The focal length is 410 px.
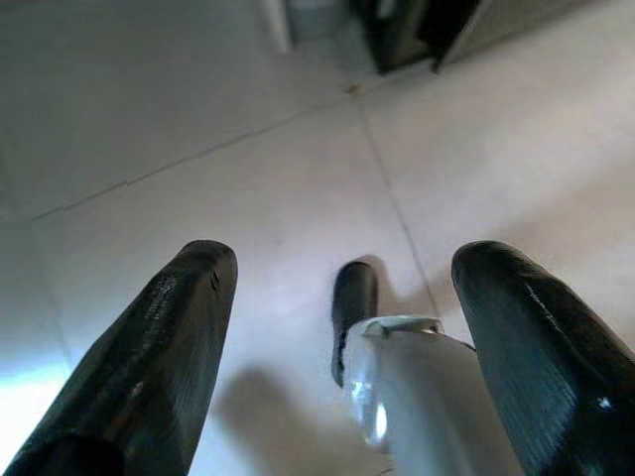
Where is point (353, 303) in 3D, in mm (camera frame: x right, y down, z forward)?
(48, 100, 577)

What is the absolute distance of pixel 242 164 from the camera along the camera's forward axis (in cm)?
63.2

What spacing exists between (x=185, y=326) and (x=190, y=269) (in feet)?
0.050

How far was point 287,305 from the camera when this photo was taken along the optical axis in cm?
62.9

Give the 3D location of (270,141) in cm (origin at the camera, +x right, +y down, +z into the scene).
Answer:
(-7.9, -14.6, 63.4)

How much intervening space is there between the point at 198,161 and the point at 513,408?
0.619 m

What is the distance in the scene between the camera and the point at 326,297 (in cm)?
63.1

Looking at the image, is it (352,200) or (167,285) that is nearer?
(167,285)

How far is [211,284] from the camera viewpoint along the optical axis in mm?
83

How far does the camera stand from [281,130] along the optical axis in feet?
2.084

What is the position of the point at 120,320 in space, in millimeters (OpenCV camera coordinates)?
(-33, 14, 66)

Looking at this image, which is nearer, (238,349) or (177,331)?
(177,331)

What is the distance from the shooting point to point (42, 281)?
0.622m

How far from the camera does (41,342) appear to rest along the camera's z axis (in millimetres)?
620

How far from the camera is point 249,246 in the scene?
24.81 inches

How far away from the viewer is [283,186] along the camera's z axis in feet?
2.078

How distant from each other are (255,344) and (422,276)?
282 millimetres

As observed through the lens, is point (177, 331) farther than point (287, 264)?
No

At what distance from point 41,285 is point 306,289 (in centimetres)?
41.3

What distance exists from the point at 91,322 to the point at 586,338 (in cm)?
69.7
